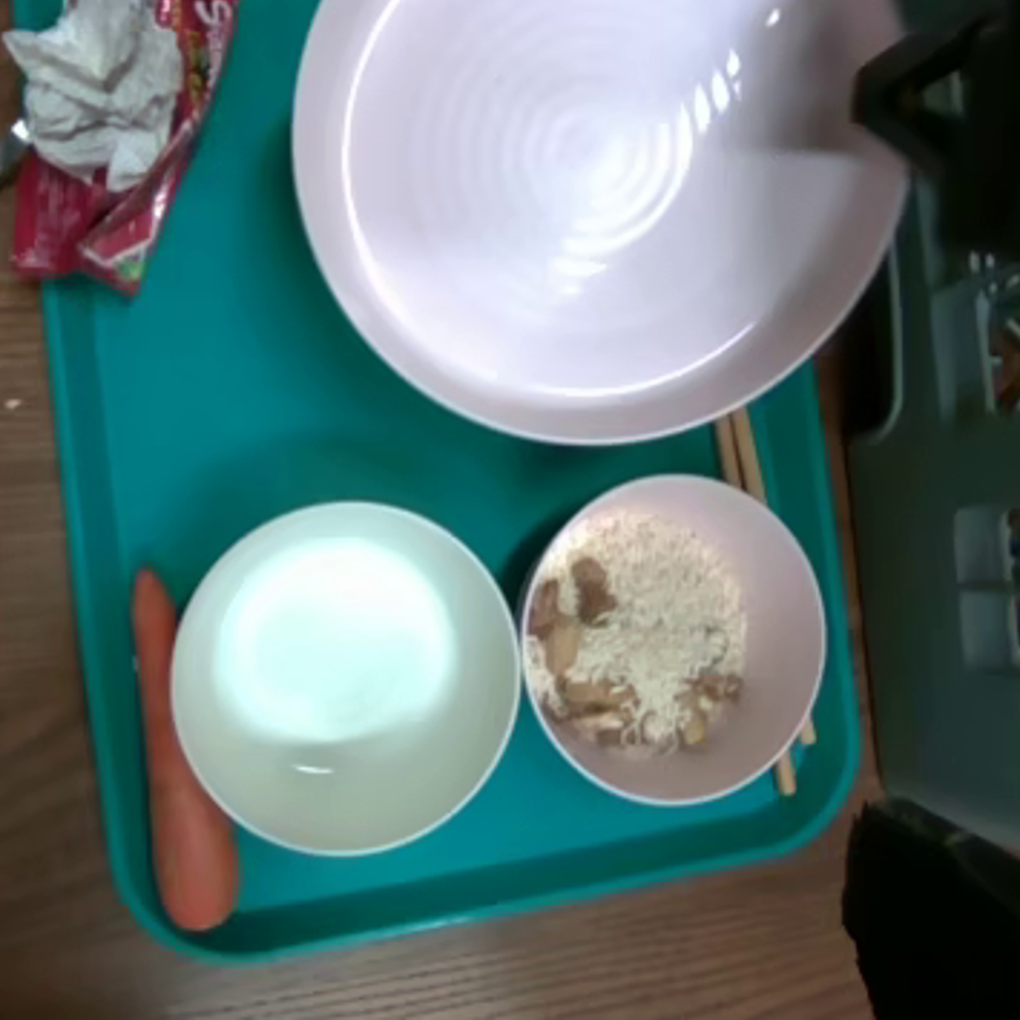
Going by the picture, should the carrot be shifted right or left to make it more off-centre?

left

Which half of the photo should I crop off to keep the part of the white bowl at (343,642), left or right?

right

